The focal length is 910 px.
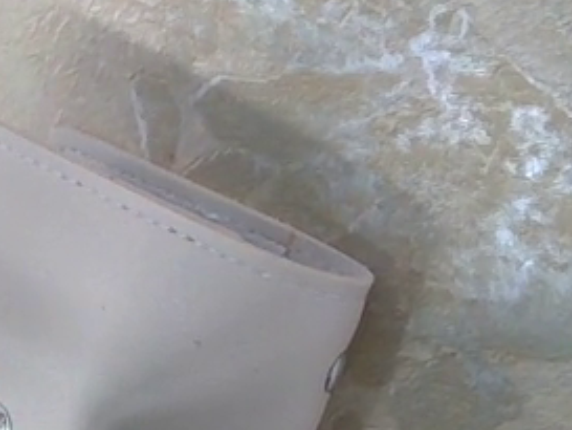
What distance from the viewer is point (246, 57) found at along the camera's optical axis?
0.159 meters

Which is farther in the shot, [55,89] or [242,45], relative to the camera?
[55,89]

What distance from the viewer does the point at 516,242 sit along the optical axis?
0.138 m

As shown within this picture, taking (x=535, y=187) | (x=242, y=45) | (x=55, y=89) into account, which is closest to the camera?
(x=535, y=187)

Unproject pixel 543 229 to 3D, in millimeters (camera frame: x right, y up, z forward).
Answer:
(35, -2, 137)

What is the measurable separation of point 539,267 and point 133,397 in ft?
0.211

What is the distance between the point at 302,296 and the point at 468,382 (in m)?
0.029

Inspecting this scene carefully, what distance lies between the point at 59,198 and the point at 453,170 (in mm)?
61

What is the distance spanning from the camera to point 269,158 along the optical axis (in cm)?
15.8

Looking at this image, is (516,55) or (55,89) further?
(55,89)

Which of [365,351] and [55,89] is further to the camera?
[55,89]

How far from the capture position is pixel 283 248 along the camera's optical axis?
15.2 cm

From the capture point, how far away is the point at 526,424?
0.139m

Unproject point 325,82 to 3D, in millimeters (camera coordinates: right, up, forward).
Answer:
(6, 21, 152)

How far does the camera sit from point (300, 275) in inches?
5.35

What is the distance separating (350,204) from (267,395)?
0.034 metres

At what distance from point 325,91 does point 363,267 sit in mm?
29

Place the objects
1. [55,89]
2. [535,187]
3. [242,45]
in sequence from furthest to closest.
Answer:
[55,89], [242,45], [535,187]

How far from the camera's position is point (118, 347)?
0.146m

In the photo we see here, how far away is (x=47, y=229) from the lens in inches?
5.81

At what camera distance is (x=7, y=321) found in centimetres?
15.3

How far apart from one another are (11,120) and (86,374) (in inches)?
2.65

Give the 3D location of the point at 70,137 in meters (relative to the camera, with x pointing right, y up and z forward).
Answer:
(-0.043, 0.016, 0.178)
